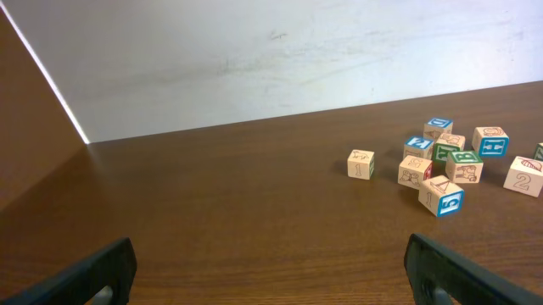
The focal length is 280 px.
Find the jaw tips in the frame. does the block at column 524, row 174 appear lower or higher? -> Higher.
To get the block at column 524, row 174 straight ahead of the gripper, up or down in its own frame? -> Down.
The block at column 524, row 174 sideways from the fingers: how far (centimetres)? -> Right 28.3 centimetres.
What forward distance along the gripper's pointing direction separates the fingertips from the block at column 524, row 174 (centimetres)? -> ~19.3 centimetres.
